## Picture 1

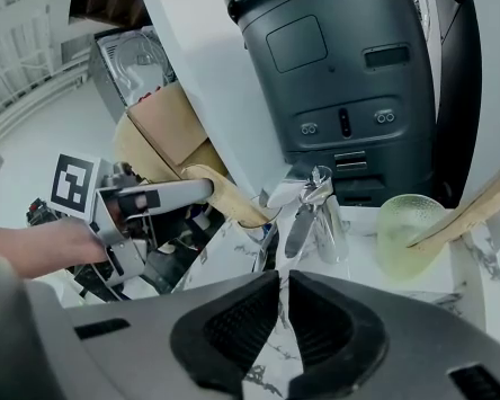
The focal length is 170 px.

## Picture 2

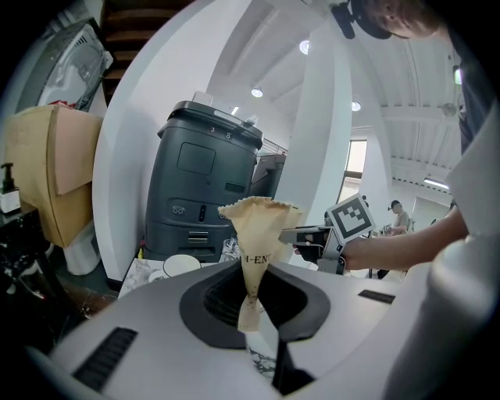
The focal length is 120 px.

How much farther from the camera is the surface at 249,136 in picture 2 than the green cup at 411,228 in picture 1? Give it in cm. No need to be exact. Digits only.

41

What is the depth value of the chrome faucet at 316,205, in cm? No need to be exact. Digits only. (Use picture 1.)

16

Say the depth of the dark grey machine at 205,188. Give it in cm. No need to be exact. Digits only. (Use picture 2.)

54

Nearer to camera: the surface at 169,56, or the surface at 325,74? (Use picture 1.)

surface at 325,74

